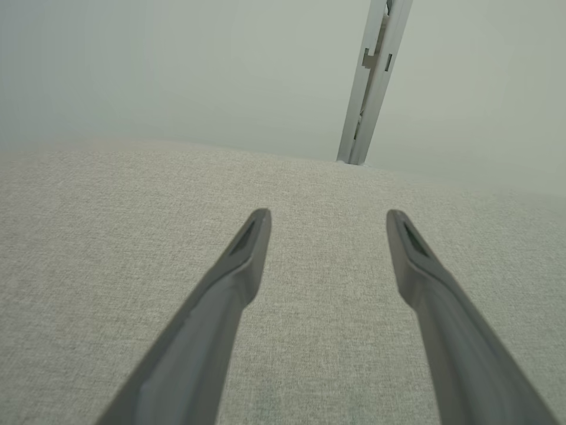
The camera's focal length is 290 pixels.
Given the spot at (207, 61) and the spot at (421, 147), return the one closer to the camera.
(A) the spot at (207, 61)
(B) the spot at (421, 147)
A

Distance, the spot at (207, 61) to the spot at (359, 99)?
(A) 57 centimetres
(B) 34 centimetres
B

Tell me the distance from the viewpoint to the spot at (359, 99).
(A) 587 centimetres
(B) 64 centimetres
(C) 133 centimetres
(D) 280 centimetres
B

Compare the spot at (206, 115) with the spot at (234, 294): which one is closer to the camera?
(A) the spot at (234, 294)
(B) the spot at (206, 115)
A

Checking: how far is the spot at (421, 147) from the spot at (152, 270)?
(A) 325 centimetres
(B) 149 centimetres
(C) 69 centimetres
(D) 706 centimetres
C

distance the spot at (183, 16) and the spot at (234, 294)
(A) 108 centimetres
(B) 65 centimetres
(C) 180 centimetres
B

